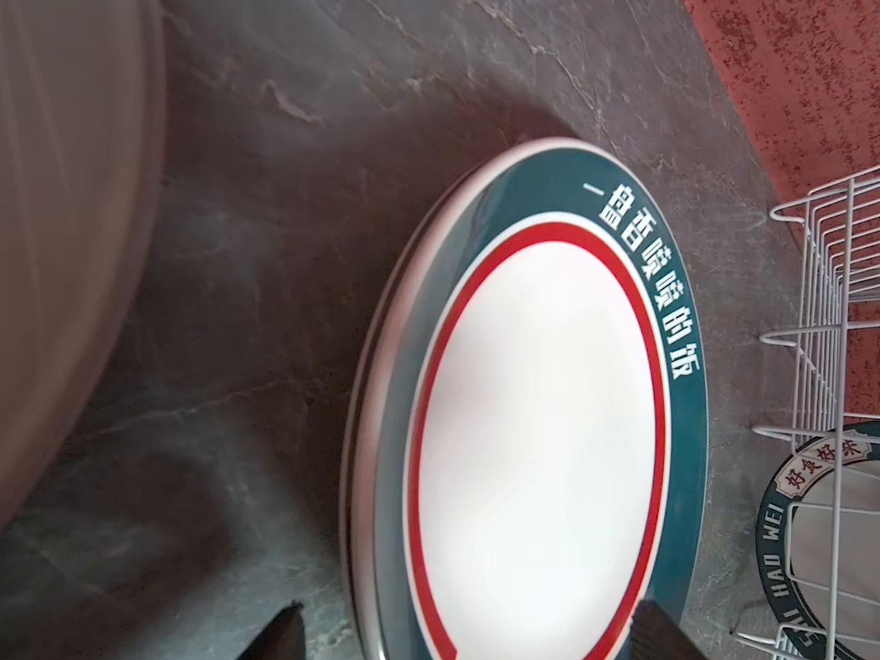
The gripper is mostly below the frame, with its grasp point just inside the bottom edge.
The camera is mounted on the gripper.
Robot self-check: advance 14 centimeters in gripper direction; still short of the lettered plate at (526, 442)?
No

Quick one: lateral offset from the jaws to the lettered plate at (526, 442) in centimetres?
Around 2.3 centimeters to the right.

